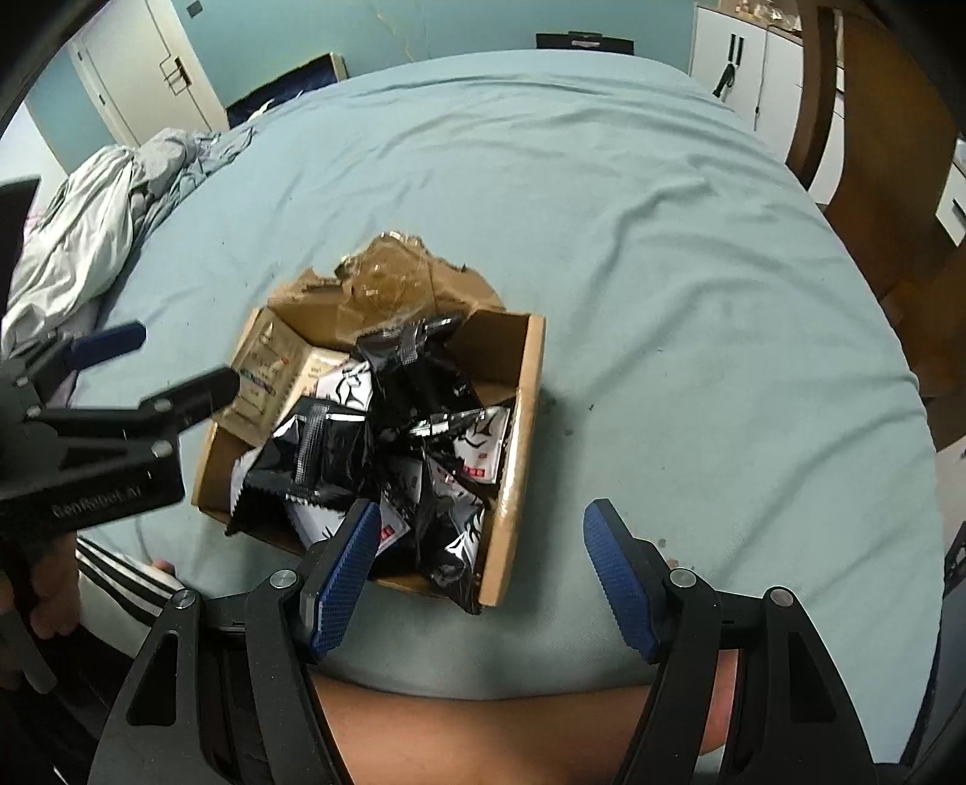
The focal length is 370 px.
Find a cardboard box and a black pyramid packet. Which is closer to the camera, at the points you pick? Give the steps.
Cardboard box: at (498, 347), depth ≈ 18.7 cm
Black pyramid packet: at (417, 380), depth ≈ 16.3 cm
Comparison: 16.3 < 18.7
Closer: black pyramid packet
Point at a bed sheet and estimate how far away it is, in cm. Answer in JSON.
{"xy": [729, 385], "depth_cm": 20.1}
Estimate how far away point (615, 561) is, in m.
0.088
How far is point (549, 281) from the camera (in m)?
0.249
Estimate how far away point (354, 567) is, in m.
0.091
